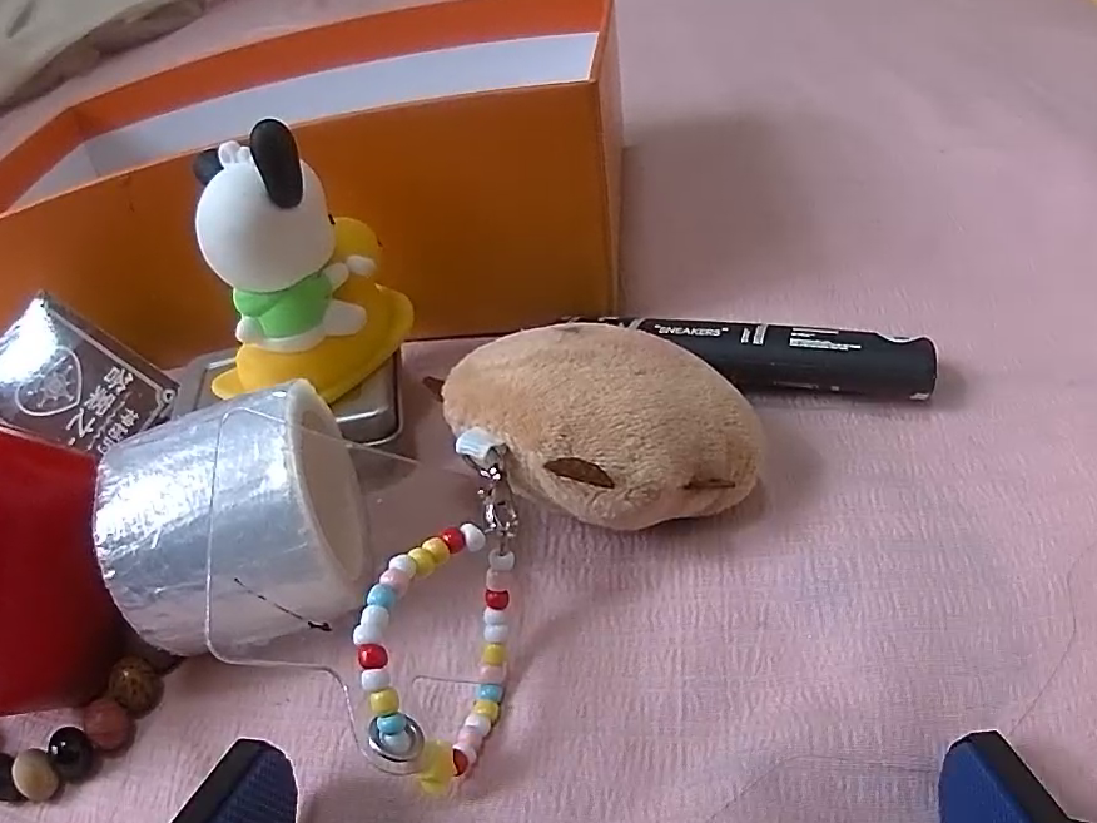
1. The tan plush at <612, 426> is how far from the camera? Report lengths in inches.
Roughly 4.9 inches.
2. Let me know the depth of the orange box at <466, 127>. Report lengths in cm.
Roughly 15.0 centimetres.
